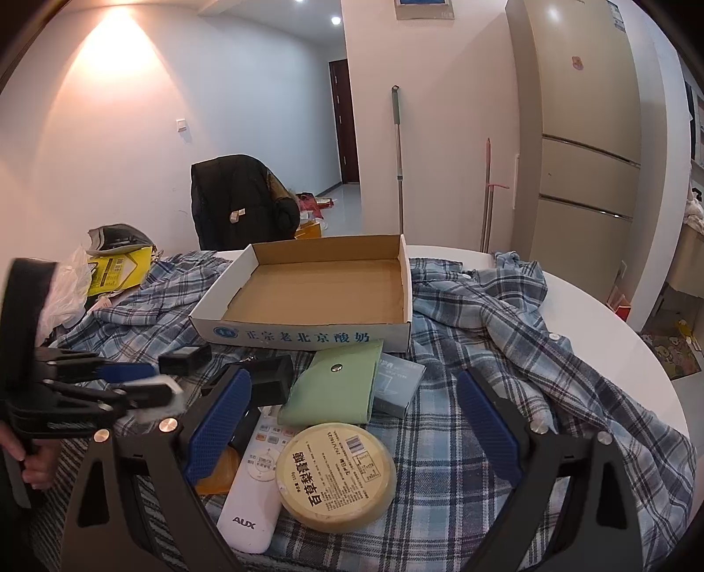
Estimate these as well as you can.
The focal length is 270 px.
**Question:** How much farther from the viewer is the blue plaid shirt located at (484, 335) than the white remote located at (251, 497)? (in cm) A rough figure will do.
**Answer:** 12 cm.

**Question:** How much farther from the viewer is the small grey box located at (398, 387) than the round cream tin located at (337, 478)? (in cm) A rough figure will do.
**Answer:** 8 cm.

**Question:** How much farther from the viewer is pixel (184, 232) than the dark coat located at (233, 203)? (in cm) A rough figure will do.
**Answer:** 40 cm.

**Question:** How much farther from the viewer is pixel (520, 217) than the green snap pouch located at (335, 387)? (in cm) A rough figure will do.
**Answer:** 96 cm.

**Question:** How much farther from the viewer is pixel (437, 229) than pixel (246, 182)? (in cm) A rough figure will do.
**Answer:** 23 cm.

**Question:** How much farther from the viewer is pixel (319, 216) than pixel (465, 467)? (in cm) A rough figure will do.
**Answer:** 261 cm.

